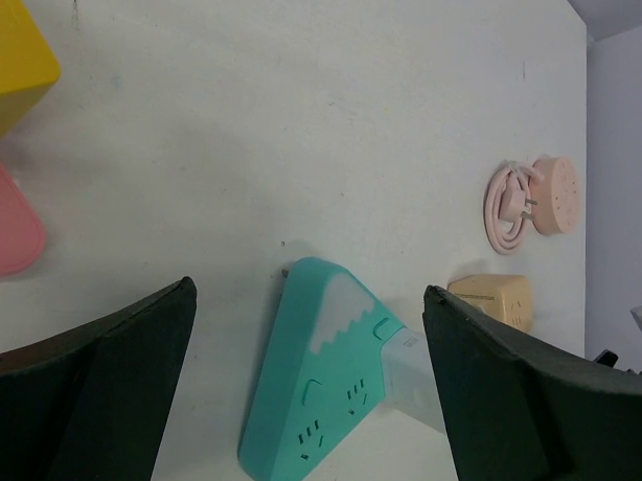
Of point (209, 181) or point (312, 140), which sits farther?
point (312, 140)

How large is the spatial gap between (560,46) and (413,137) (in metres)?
0.418

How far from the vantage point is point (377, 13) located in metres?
0.333

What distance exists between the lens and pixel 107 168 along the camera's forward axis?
200mm

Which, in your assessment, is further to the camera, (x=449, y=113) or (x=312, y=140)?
(x=449, y=113)

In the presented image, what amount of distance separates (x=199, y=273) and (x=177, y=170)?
2.27 inches

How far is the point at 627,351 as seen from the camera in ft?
2.208

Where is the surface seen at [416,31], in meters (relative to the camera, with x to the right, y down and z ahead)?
(0.086, -0.188, 0.367)

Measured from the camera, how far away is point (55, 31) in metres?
0.187

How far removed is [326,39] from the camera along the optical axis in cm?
29.6

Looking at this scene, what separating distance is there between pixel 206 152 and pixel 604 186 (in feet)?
2.436

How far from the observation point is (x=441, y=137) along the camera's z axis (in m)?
0.390

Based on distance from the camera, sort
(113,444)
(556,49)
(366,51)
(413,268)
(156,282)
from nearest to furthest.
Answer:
(113,444) → (156,282) → (366,51) → (413,268) → (556,49)

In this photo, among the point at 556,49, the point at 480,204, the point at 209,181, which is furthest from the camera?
the point at 556,49

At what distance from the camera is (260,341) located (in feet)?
0.839

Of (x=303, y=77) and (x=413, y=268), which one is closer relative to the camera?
(x=303, y=77)

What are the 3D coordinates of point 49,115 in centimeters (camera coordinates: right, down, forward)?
(-12.3, -5.7, 18.5)

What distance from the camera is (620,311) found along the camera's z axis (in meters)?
0.684

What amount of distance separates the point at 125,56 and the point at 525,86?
1.601 feet

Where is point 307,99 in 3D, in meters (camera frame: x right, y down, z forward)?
(-0.009, -0.097, 0.284)

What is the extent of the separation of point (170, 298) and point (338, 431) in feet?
0.576

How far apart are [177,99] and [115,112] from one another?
1.33 inches

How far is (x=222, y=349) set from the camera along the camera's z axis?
23.8cm
